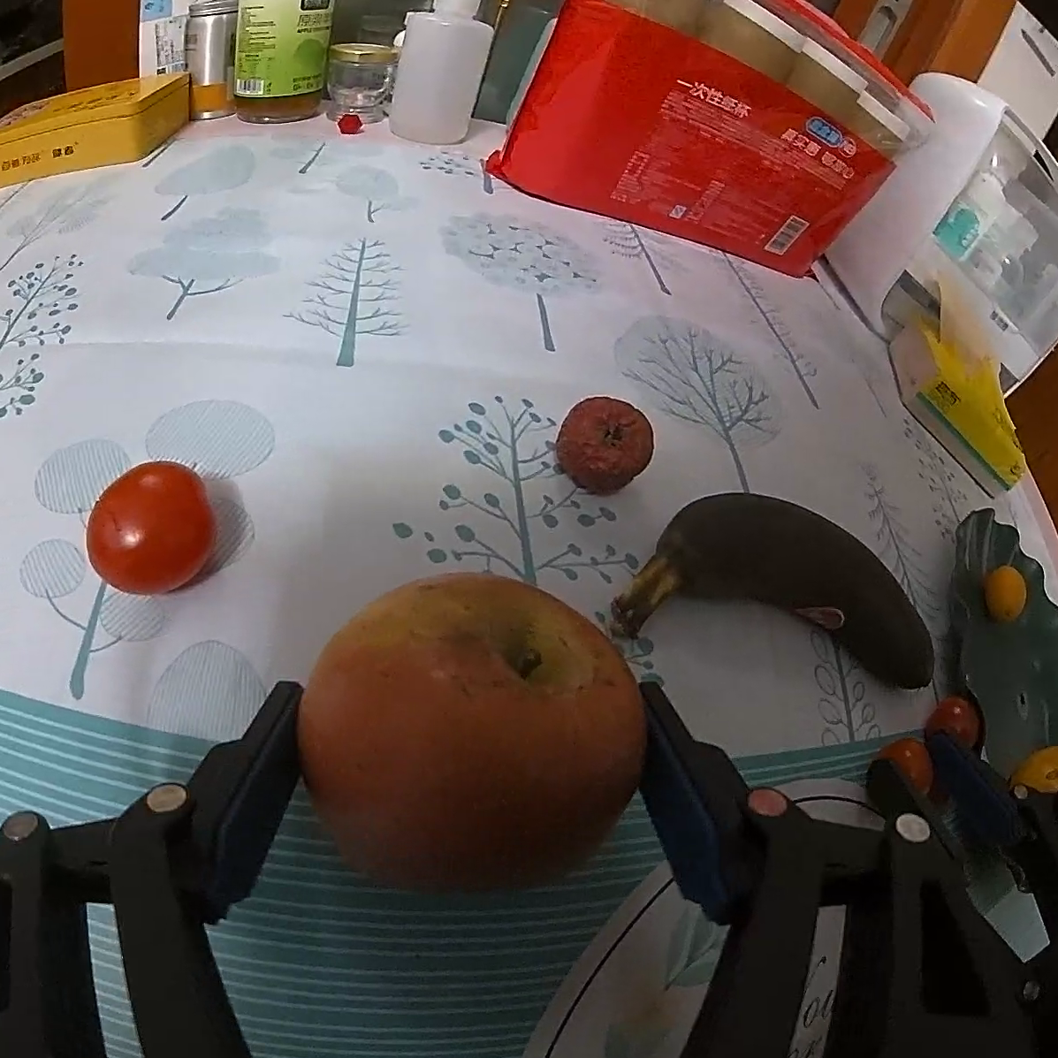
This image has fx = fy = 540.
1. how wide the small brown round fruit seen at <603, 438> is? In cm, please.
around 2.9 cm
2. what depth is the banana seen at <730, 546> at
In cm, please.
around 15.3 cm
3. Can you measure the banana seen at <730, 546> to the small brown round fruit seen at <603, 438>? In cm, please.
around 5.2 cm
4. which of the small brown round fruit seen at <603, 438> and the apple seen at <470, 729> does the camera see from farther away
the small brown round fruit
